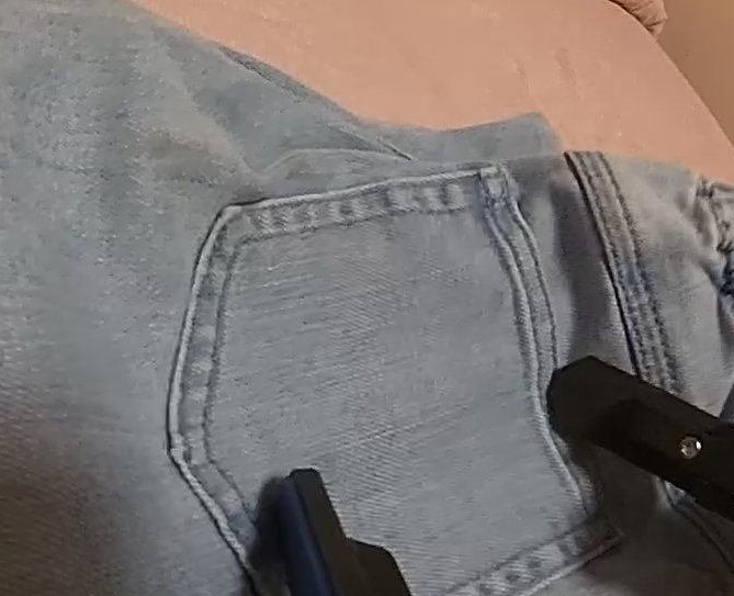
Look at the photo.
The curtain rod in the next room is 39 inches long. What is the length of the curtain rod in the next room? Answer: 39 inches
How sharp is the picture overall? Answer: It is somewhat soft and grainy, though the stitching can still be made out.
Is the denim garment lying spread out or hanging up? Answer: It is lying spread out on a soft-looking pink surface.
Range to point <142, 123>? Reply in plain English. Answer: The distance from the camera to point <142, 123> is 5.2 inches.
2 inches: is the back pocket near <373, 363> farther than that from the camera? Reply YES or NO. Answer: YES
Compute the norm of the vector from the pants near <66, 308> to point <278, 423>. Reply in plain English. Answer: The actual distance between the pants near <66, 308> and point <278, 423> is close to 1.8 inches.
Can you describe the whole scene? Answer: A light blue denim garment lies on a pinkish, soft-looking surface, with a stitched patch pocket in the middle of the view. Two dark gripper fingers reach in from the bottom and right edges.
